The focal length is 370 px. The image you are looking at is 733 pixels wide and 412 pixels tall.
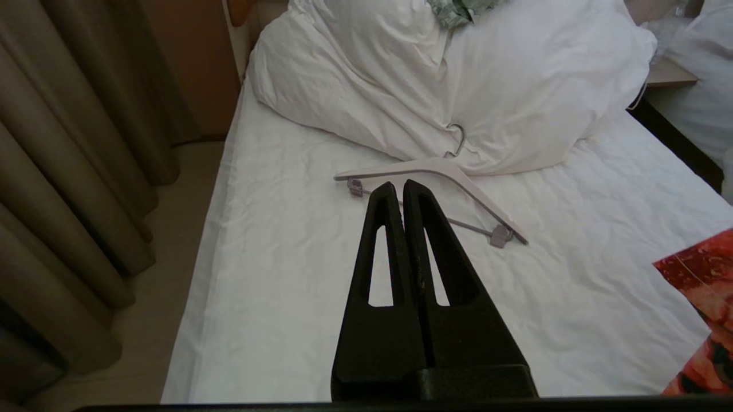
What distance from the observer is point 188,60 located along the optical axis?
155.8 cm

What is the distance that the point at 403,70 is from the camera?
835mm

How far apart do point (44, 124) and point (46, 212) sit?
235 millimetres

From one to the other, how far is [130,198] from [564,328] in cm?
144.3

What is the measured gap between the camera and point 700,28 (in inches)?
55.26

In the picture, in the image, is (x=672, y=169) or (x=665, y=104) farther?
(x=665, y=104)

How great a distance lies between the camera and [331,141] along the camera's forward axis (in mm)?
982

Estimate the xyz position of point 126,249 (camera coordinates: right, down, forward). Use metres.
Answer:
(-0.830, 0.137, 1.262)

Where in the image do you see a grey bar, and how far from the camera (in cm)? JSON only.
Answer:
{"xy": [440, 168], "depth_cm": 84.0}

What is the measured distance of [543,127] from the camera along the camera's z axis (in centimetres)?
85.5

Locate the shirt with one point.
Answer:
[699,275]

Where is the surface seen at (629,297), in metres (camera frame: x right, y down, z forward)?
(0.480, 0.162, 0.671)

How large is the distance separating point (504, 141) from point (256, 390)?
2.352 ft

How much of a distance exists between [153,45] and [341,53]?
1013 mm

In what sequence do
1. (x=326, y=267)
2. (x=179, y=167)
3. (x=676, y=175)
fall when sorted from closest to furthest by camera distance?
(x=326, y=267) < (x=676, y=175) < (x=179, y=167)

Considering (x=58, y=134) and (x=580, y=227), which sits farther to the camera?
(x=58, y=134)

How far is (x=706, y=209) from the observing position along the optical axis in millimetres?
823

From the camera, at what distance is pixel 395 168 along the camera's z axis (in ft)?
2.825

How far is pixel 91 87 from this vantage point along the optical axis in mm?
1189
